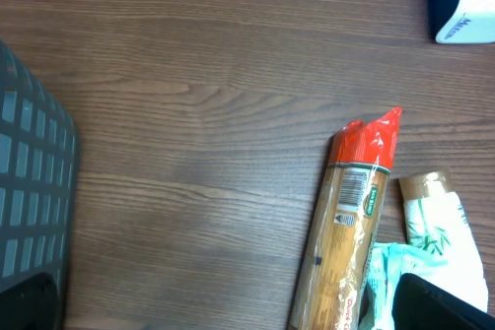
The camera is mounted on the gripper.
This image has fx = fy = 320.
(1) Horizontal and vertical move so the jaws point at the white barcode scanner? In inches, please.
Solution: 10.9 inches right, then 2.9 inches up
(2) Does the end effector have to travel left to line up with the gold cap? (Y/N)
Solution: N
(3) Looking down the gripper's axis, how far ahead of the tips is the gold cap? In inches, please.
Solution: 9.1 inches
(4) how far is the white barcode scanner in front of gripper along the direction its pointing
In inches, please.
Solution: 12.8 inches
